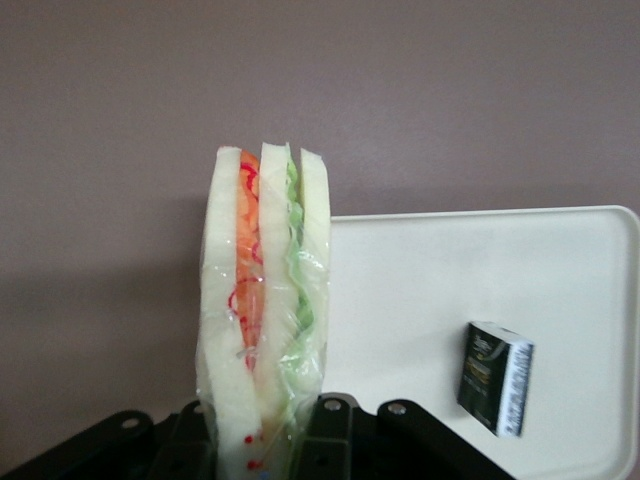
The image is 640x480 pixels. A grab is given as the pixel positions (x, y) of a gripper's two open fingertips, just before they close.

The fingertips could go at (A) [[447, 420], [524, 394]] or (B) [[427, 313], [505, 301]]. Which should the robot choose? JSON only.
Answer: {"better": "A", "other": "misses"}

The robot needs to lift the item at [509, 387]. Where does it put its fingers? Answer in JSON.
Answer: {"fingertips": [[480, 426], [484, 321]]}

